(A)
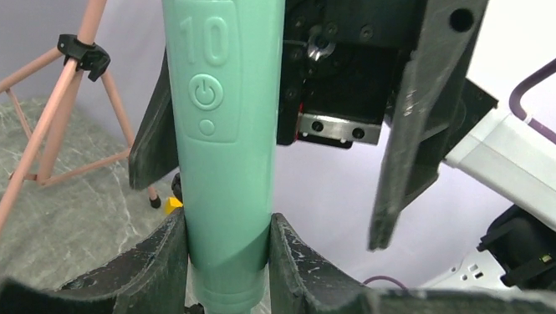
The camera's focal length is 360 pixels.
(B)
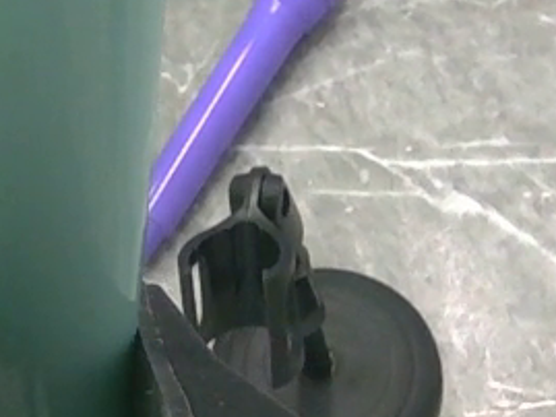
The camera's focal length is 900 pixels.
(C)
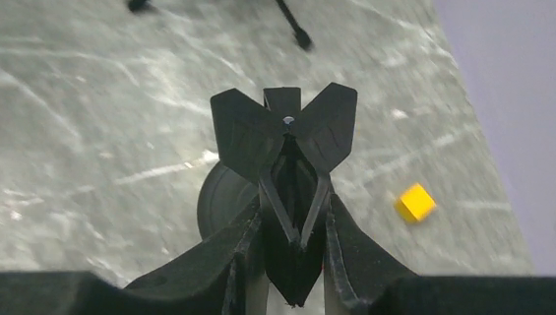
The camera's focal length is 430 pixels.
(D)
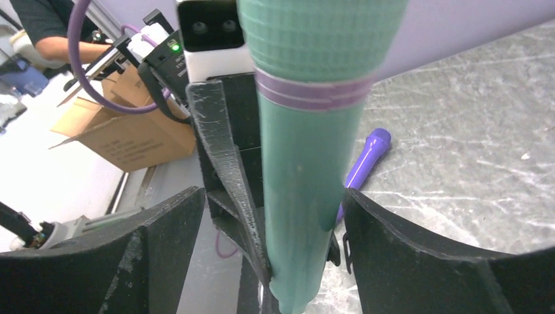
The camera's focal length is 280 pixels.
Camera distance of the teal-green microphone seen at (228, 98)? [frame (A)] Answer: roughly 9.9cm
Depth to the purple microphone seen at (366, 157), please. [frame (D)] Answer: roughly 58.5cm
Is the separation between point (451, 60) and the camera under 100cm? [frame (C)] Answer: yes
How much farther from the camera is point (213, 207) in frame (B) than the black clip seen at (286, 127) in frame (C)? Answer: 40.3cm
